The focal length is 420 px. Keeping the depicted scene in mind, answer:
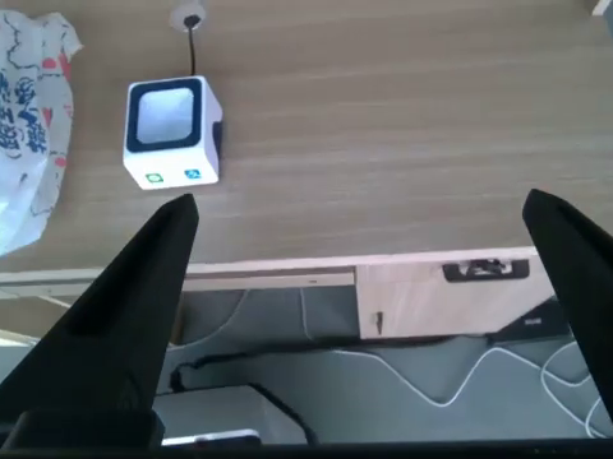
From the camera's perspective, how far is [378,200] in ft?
1.515

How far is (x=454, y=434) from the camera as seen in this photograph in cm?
100.7

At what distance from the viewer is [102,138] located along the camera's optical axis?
53.5 centimetres

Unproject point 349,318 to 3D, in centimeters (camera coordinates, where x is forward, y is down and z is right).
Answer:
(109.1, 23.2, 11.2)

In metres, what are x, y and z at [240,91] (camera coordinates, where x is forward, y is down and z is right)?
(0.548, -0.180, -0.085)

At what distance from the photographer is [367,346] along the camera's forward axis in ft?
3.642

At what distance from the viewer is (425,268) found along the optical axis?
0.515 m

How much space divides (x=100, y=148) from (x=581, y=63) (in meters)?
0.620

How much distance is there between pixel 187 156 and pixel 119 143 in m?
0.130

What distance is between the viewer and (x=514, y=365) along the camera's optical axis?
3.455ft

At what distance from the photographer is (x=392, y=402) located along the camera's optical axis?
3.436ft

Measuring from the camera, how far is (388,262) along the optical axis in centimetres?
45.0

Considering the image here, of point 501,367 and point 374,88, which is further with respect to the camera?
point 501,367

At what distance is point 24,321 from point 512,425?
3.917 ft

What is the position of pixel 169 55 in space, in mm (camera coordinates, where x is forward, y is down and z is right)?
(588, -242, -190)

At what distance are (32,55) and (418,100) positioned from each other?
17.90 inches

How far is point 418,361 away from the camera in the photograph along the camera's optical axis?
108.7 cm

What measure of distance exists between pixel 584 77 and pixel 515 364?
78.9cm

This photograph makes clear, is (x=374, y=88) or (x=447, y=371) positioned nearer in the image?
(x=374, y=88)

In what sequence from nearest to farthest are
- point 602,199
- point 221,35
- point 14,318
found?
point 602,199
point 221,35
point 14,318

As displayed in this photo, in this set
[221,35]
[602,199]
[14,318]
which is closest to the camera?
[602,199]

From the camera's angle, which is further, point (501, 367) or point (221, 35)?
point (501, 367)

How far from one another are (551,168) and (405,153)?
0.542 ft
